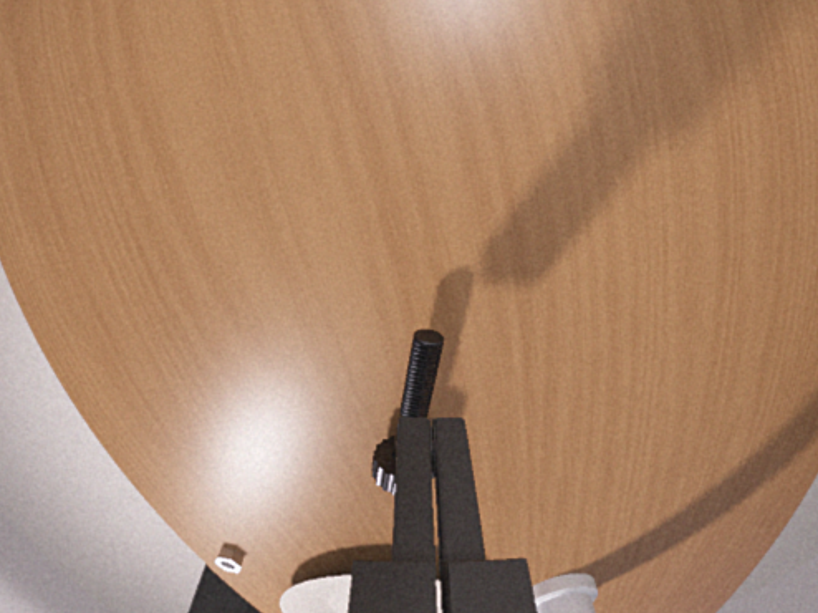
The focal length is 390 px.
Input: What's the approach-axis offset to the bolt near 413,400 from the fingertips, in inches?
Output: approximately 1.1 inches
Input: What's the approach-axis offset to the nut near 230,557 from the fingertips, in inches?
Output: approximately 1.9 inches
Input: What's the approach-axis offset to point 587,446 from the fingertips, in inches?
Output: approximately 2.1 inches
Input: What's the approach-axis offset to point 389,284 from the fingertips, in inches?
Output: approximately 2.1 inches
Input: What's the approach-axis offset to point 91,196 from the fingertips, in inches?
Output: approximately 2.2 inches
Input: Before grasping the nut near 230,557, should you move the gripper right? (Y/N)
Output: N
